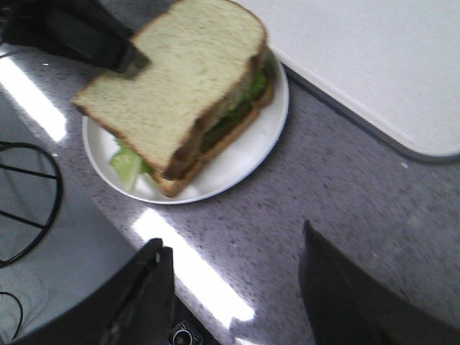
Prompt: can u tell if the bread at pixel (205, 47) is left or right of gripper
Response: Going by the photo, left.

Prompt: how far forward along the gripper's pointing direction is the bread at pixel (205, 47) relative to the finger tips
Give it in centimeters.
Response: Close to 19.1 centimeters.

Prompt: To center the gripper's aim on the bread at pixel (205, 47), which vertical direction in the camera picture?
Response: Up.

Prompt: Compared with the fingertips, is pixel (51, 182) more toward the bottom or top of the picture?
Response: Pixel (51, 182) is nearer the top of the picture than the fingertips.

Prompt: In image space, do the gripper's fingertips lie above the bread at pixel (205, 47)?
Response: No.

